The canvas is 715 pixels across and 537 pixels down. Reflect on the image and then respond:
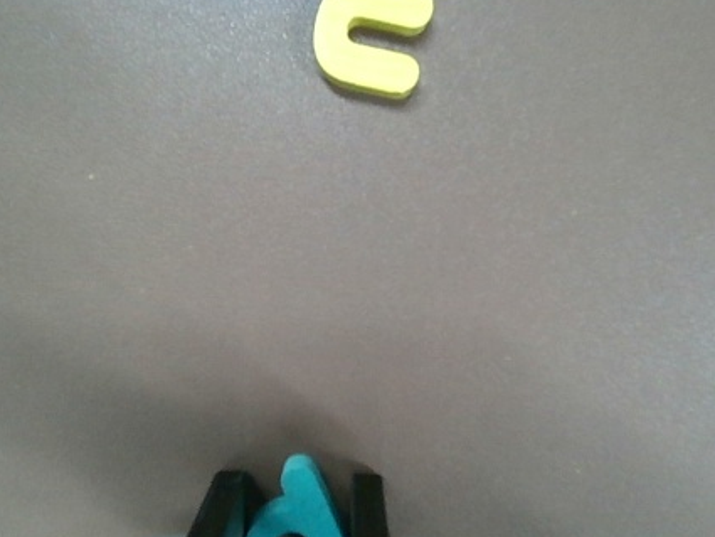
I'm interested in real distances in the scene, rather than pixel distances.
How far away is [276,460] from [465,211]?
7.5 cm

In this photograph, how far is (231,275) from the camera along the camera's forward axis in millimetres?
153

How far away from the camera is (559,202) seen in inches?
6.04

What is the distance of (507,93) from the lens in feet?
0.496

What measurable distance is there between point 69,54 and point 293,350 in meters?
0.086

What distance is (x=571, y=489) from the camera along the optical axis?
158 mm

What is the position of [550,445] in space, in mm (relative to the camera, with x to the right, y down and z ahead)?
(47, 43, 157)

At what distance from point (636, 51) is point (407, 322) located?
0.082 meters

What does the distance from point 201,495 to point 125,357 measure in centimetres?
3.8

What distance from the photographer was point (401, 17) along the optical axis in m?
0.143

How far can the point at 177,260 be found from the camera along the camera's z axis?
0.500 feet

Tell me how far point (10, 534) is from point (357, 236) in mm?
112

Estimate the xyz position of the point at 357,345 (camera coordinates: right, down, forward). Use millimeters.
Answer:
(0, 18, 155)

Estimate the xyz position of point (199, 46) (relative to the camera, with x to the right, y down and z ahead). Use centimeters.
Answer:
(-3.6, -5.1, 14.9)

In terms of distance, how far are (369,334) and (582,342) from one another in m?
0.051

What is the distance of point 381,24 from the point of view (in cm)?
14.5

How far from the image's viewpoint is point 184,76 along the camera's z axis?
14.9cm

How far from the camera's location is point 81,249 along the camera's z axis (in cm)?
15.2
